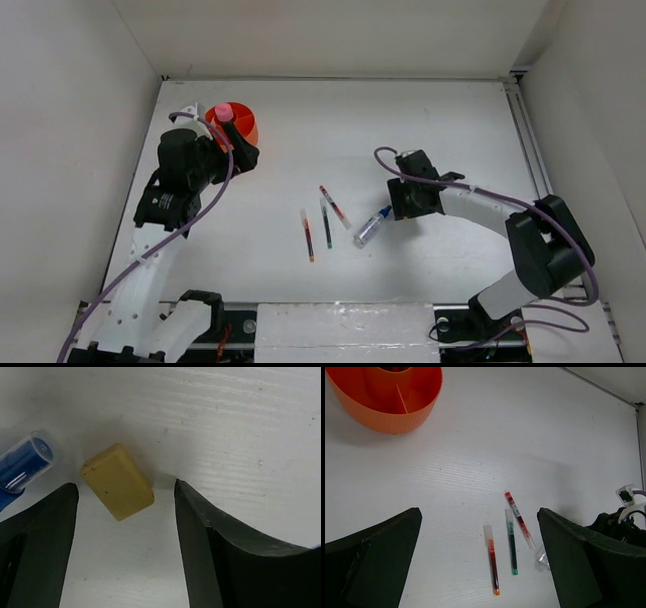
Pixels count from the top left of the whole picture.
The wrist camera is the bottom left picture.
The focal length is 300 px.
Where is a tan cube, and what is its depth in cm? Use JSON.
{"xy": [116, 481], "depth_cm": 13.9}
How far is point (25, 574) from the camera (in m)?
0.08
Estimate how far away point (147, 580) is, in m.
0.18
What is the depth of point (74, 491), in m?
0.14
